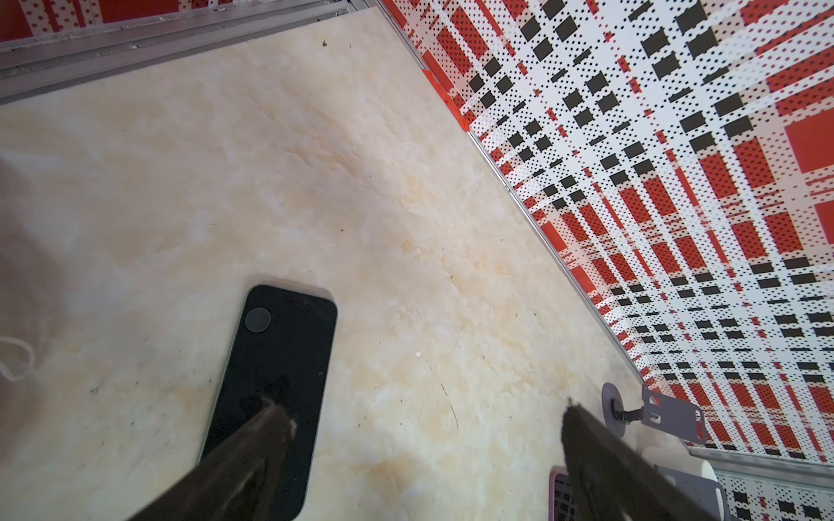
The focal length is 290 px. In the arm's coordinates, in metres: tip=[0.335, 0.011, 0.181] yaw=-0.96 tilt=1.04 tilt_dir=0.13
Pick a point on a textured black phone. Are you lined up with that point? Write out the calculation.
Textured black phone: pixel (279, 359)
Going straight down, the gripper lands at: (280, 409)
Error right in the picture: about -0.006 m
Error up in the picture: about 0.033 m
Picture right, in the arm's axes = (cos(yaw), sin(yaw)) = (cos(-0.96), sin(-0.96)) = (0.574, -0.819)
Picture up, in the arm's axes = (-sin(yaw), cos(yaw)) = (0.819, 0.574)
Move = error right * picture right + error up * picture up = -0.006 * (0.574, -0.819) + 0.033 * (0.819, 0.574) = (0.024, 0.024) m
New position = tip + move = (0.335, 0.011) + (0.024, 0.024) = (0.359, 0.035) m
Distance to move = sqrt(0.024^2 + 0.024^2) = 0.034 m
Lined up (within 0.02 m)? 0.034 >= 0.02, so no
